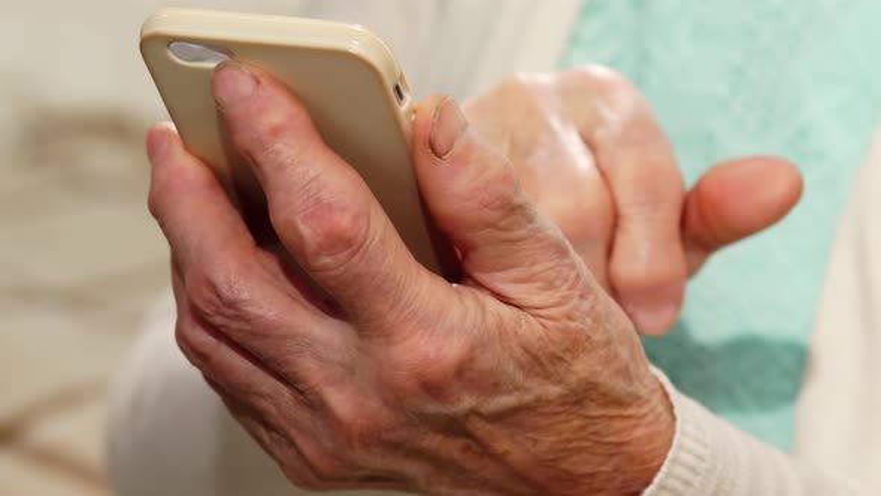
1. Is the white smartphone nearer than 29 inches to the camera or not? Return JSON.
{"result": true}
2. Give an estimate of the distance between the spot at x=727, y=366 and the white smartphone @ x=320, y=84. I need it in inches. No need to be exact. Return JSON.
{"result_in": 8}
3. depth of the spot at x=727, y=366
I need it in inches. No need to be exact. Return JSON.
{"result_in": 22}
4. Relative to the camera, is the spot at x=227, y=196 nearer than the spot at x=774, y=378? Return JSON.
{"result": true}
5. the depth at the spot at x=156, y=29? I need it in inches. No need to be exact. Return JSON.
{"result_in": 16}
